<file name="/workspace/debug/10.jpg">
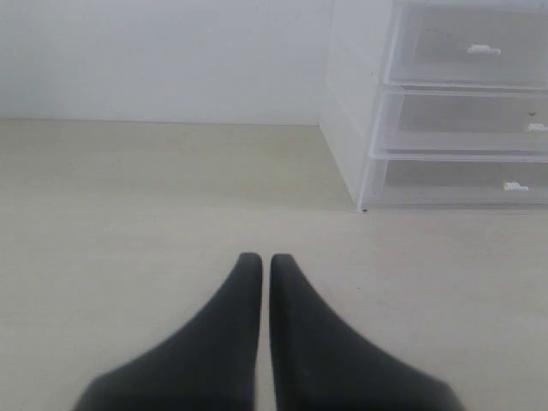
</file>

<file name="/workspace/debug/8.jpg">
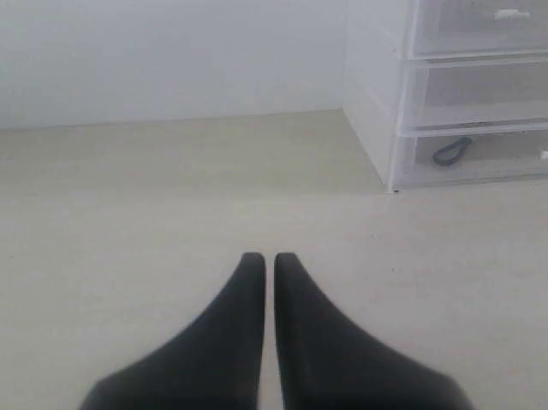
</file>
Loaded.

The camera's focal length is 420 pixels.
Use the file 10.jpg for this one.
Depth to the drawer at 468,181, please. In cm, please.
Approx. 50.0 centimetres.
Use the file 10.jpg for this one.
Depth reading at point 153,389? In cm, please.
Approx. 5.7 centimetres.
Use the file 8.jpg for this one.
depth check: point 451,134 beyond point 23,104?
No.
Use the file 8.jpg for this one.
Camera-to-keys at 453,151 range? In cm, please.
Approx. 48.0 centimetres.
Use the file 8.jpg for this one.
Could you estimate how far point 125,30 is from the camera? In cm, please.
Approx. 62.6 centimetres.
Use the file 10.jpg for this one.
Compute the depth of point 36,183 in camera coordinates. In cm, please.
Approx. 51.9 centimetres.
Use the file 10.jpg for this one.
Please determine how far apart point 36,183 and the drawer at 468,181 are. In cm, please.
Approx. 51.7 centimetres.
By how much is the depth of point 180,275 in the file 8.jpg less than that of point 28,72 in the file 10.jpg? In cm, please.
23.3 centimetres.
